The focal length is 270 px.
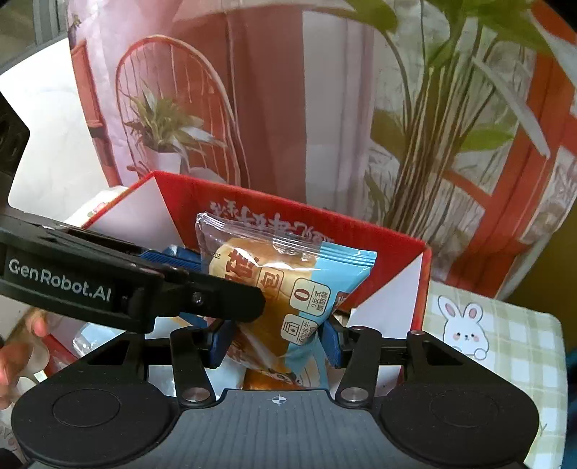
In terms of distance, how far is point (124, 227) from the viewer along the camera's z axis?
0.914ft

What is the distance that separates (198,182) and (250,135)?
0.620 feet

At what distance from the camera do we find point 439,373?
2.35 inches

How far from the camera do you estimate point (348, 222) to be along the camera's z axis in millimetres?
216

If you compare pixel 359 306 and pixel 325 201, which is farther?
pixel 325 201

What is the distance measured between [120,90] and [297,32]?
1.619 feet

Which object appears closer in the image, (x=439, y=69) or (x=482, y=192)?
(x=439, y=69)

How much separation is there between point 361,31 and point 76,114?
1.092m

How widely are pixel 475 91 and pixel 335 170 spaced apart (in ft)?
0.816

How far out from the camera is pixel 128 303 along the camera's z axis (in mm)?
71

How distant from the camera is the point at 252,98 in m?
0.361

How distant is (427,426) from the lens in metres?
0.042

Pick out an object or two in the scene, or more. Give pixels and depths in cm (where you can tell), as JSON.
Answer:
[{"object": "rabbit", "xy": [465, 330], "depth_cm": 27.0}, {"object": "box", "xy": [382, 249], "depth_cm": 21.3}, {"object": "green checked tablecloth", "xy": [512, 325]}]

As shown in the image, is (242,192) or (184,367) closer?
(184,367)

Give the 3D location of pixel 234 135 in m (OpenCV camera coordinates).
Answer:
(-0.074, -0.199, 0.425)

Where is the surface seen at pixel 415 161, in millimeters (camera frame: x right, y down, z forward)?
(195, -128, 329)

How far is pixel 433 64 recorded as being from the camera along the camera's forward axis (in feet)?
0.721

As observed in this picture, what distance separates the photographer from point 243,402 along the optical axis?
2.22 inches
